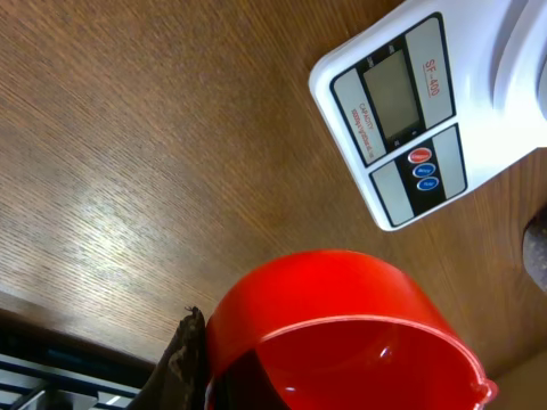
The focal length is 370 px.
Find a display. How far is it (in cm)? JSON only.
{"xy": [386, 78], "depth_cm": 18.0}
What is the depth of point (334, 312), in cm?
7.0
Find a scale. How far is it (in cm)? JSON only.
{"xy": [425, 87], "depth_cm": 18.8}
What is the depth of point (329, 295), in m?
0.074
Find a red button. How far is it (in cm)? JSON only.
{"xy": [419, 155], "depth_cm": 22.2}
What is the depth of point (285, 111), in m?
0.195
